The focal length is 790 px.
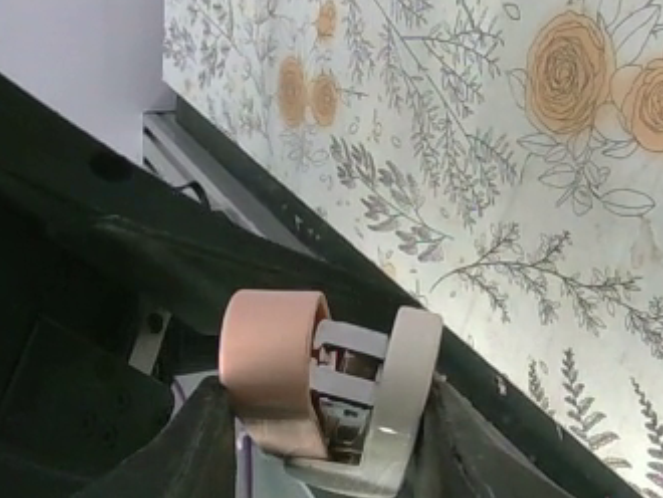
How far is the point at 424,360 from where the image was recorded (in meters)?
0.13

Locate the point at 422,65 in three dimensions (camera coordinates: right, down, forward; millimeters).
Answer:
(38, -76, 333)

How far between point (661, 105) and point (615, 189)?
2.9cm

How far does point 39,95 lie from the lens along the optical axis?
27.14 inches

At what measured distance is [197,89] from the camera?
0.60 meters

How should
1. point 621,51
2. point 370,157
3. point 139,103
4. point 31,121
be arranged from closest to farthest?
point 31,121 → point 621,51 → point 370,157 → point 139,103

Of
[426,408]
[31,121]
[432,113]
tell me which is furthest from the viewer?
[432,113]

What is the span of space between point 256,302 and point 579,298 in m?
0.16

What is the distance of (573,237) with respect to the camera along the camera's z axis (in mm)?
263

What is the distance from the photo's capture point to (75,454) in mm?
187

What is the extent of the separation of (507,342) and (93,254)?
0.553 ft

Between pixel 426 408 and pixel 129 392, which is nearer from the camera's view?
pixel 426 408

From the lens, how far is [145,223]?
6.87 inches

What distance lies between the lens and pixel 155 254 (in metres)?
0.18

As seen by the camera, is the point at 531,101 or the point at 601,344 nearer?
the point at 601,344

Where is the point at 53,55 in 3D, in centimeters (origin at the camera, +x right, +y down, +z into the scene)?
(-23.8, -16.5, 68.2)

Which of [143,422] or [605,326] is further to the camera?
[605,326]

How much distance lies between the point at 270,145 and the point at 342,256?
0.10 m

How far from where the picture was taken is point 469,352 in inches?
12.74

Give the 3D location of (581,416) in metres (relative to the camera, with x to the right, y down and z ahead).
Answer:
(0.085, 0.057, 0.265)

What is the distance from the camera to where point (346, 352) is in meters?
0.14

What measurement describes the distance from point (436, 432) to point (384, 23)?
272 mm
